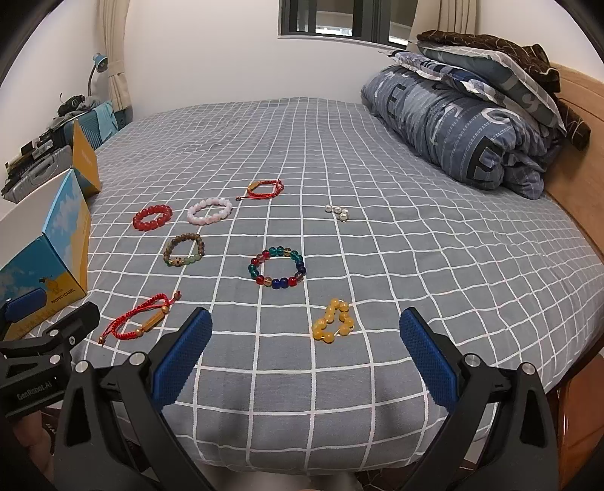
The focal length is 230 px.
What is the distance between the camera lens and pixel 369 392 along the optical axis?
0.16 meters

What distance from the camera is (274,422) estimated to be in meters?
0.14

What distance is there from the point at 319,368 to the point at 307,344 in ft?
0.09

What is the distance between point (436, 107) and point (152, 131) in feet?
3.88

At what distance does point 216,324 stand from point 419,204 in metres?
0.37

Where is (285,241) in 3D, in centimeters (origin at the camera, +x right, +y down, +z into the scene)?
(-3.0, -0.6, 30.3)

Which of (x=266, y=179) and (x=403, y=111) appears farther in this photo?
(x=403, y=111)

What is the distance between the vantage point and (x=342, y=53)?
89.2 centimetres

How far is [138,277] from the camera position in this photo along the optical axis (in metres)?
0.23

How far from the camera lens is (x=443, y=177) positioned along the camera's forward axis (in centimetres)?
53.7

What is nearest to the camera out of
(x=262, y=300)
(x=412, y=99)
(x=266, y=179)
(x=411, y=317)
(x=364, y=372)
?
(x=411, y=317)

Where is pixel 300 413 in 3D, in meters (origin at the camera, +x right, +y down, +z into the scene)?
(-0.006, 0.128, 0.145)

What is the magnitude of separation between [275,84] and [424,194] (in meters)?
1.04

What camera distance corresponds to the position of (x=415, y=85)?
0.62 meters

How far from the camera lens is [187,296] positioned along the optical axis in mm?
224

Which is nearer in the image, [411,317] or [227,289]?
[411,317]

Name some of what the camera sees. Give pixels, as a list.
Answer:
- wooden headboard (578, 178)
- yellow bead bracelet (334, 321)

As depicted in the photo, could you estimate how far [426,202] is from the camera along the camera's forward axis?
0.39m
